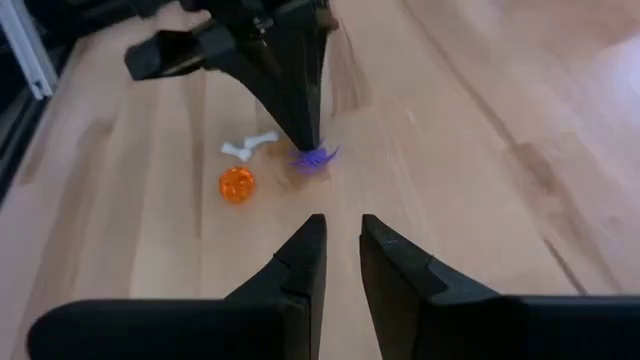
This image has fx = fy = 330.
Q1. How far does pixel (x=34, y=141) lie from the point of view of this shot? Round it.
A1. About 31 cm.

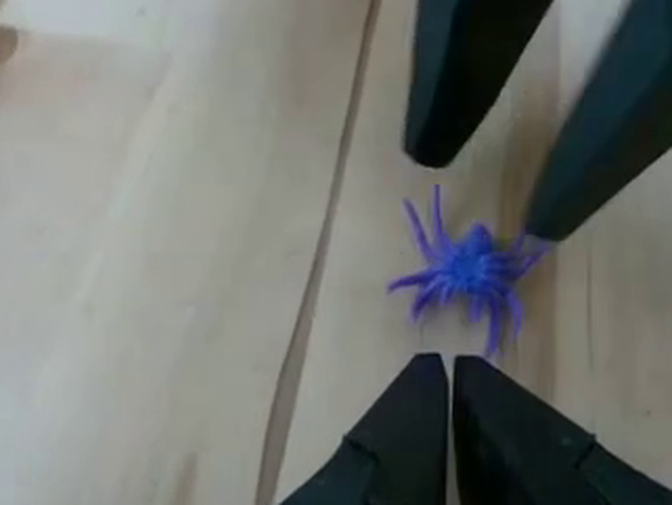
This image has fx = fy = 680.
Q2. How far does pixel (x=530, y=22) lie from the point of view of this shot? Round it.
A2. About 13 cm.

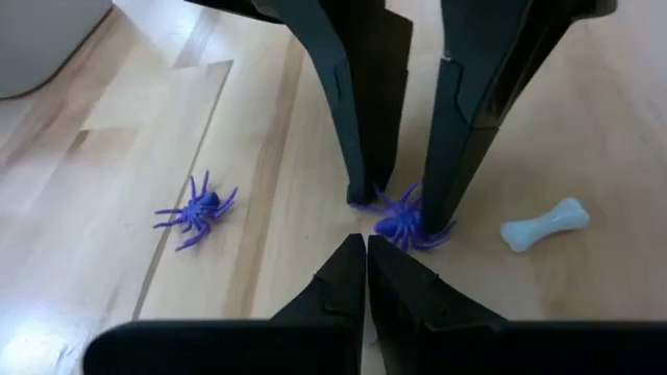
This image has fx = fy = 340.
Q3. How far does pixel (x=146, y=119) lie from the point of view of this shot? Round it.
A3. About 18 cm.

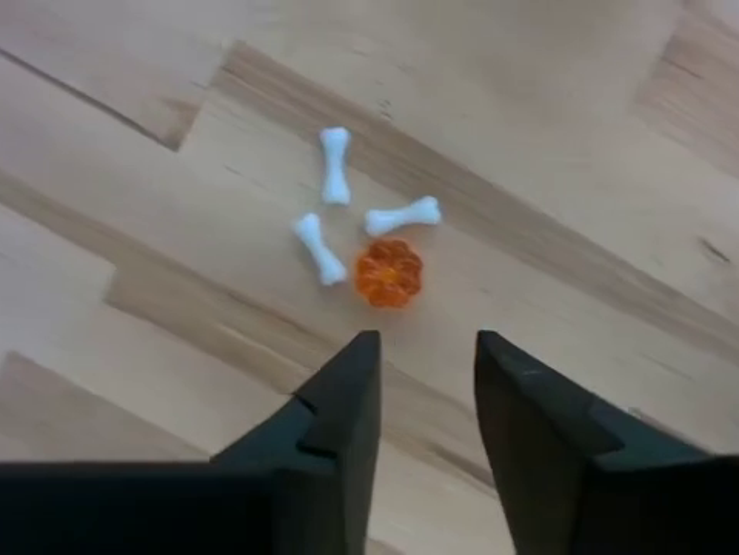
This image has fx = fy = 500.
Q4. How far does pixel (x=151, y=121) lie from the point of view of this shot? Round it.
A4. About 17 cm.

